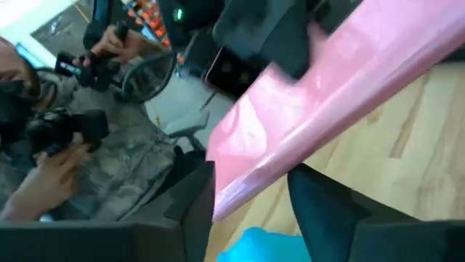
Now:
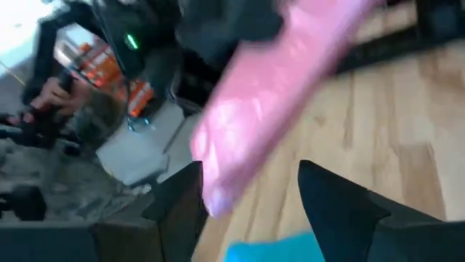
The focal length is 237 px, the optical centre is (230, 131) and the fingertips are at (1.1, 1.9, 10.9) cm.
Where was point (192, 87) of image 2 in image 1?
[225, 75]
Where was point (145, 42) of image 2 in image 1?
[191, 19]
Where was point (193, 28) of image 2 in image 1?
[231, 26]
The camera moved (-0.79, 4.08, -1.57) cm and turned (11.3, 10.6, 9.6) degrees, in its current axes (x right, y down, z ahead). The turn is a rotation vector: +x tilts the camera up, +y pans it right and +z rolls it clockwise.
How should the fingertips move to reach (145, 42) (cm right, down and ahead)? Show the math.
Same point in image 1: (191, 19)
Lens distortion: small
Corrected for the turn = (191, 19) rotated by (-11.3, -10.6, -9.6) degrees = (134, 79)
Shift in y = 79 - 42 = 37 px
Pixels from centre = 79 - 131 = -52 px
Depth = (focal length * move down - pixels from centre * move ahead) / shift = (237 * 4.08 - (-52) * (-1.57)) / 37 = (966.96 - 81.64) / 37 = 885.32 / 37 = 23.9 cm
Right of the camera = (x - centre x) * depth / focal length = (145 - 230) * 23.9 / 237 = -8.6 cm
Down from the camera = (y - centre y) * depth / focal length = (42 - 131) * 23.9 / 237 = -9.0 cm
From the fingertips = (right, down, depth) - fingertips = (-8.6, -9.0, 23.9) - (1.1, 1.9, 10.9) = (-9.7, -10.9, 13.0) cm
Is that point where the fingertips would close? no
